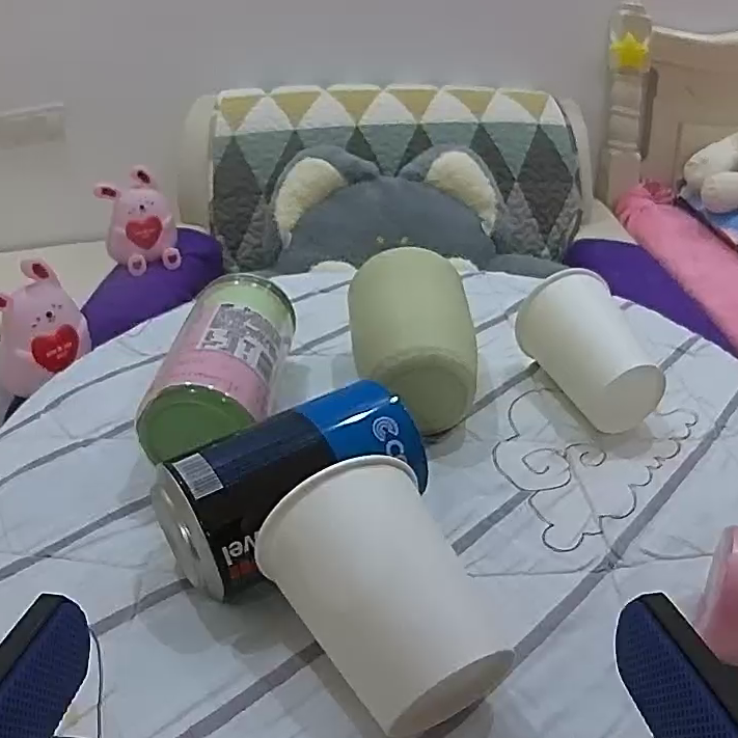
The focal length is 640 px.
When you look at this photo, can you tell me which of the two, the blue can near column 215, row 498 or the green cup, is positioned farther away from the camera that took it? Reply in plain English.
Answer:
The green cup, it's more distant.
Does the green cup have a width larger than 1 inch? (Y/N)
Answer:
Y
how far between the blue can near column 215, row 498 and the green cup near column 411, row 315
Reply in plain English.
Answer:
I'd say 6.6 inches.
